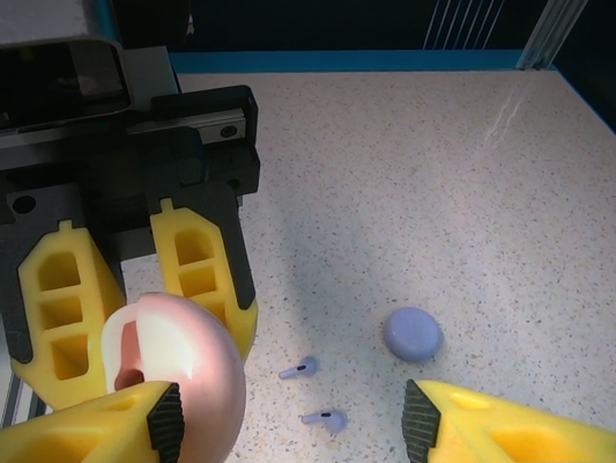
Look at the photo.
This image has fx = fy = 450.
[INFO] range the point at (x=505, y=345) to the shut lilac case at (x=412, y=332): 0.10 meters
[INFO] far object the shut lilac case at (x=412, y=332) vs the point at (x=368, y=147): The point at (x=368, y=147)
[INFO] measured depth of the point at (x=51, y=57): 0.09 meters
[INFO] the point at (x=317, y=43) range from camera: 0.74 meters
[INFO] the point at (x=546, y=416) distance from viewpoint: 0.07 meters
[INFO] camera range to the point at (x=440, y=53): 0.77 meters
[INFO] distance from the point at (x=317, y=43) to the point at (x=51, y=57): 0.70 meters
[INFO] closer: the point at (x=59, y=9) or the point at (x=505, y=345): The point at (x=59, y=9)
